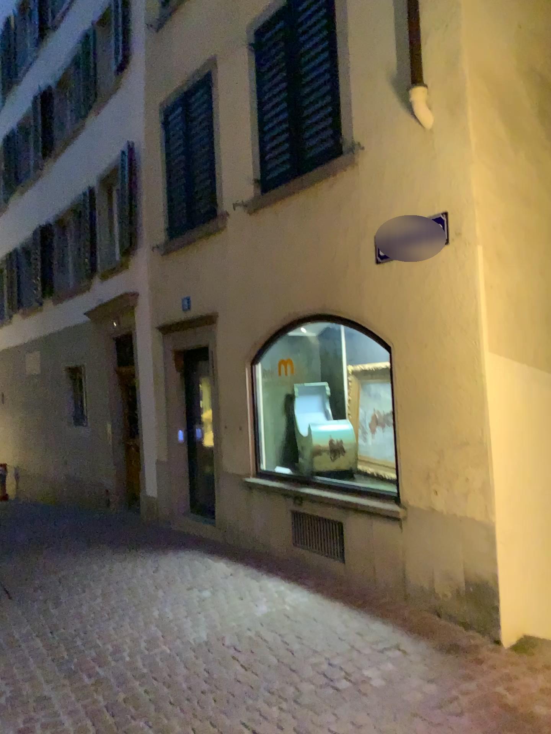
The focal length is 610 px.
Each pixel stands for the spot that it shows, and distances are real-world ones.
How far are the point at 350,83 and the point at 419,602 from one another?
3.78 metres

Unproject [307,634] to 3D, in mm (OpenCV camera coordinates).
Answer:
(208, 1741, 3850)

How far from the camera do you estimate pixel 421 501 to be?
4059mm

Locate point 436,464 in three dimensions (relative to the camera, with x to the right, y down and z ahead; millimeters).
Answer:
(1051, 685, 3945)

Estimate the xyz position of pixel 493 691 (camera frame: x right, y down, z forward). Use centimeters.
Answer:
(109, 165, 302)

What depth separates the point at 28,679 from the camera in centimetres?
353

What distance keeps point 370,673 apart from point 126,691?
4.33ft

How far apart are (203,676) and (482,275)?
292cm

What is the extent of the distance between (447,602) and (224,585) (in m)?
1.90

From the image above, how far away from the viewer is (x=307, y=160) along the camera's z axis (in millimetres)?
4996

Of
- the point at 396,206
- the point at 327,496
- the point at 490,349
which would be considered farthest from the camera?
the point at 327,496

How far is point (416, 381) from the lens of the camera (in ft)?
13.5

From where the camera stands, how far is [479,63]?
3.90m

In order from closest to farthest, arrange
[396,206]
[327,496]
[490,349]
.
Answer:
1. [490,349]
2. [396,206]
3. [327,496]

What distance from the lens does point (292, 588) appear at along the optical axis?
15.7ft

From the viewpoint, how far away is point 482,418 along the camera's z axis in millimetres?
3670

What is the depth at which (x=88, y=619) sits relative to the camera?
4.45 m

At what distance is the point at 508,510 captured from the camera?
12.0ft

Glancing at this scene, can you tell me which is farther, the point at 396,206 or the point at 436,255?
the point at 396,206

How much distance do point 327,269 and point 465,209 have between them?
1365 mm

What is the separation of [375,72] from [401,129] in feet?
1.81
